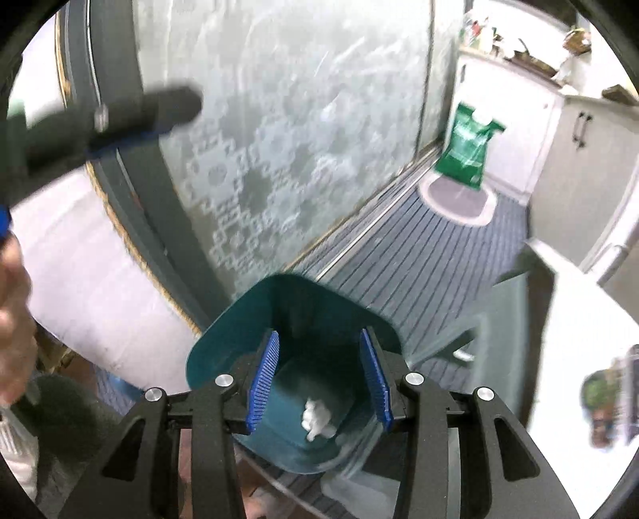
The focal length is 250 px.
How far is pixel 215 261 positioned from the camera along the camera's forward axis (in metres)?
0.360

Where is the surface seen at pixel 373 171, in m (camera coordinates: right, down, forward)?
(0.154, -0.280, 0.646)

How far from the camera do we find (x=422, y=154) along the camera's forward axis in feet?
3.154

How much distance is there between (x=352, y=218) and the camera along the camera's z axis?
67.1 centimetres

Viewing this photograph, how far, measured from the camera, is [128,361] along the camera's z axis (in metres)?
0.238

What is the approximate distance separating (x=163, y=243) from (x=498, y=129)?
1.393 metres

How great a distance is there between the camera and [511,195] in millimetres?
1009

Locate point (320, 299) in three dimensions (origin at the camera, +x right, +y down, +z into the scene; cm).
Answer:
(0.1, 4.4, 35.3)

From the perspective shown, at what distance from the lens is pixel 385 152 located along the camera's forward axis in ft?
2.139

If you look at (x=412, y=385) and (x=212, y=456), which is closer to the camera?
(x=212, y=456)

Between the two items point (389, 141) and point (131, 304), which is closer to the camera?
point (131, 304)

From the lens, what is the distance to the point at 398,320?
1.993 feet

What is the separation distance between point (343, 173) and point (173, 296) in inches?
17.08

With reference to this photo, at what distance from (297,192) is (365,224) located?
1.159 ft

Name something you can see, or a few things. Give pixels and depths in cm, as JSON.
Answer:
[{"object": "dark teal trash bin", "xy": [239, 339], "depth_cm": 35.3}, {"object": "crumpled white tissue", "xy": [317, 419], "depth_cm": 43.3}]

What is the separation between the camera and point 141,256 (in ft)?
0.736

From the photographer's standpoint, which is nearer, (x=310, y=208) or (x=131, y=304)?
(x=131, y=304)

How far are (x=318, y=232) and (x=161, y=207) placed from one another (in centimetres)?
38.9
